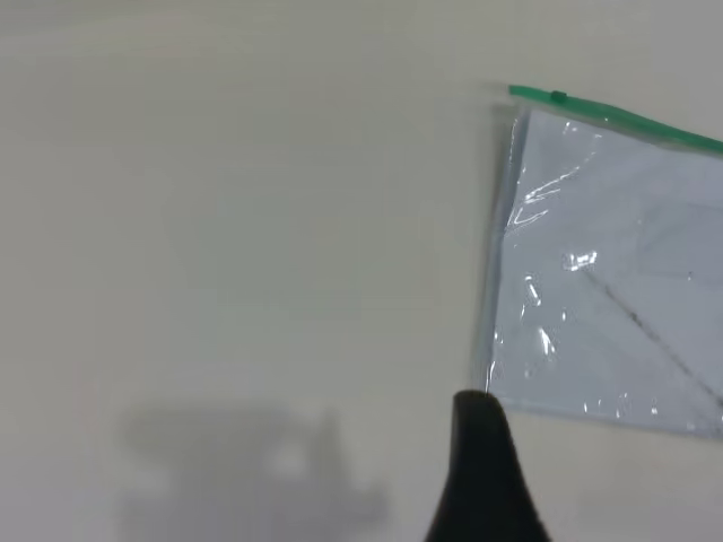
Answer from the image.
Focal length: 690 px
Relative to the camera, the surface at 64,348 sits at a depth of 17.8 in.
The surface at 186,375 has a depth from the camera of 18.0 in.
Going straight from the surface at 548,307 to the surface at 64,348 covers 13.1 in.
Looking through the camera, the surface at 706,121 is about 22.3 in away.
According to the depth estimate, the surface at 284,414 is 18.1 in from the camera.
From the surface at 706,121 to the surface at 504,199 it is 7.4 in.
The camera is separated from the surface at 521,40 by 22.1 in.
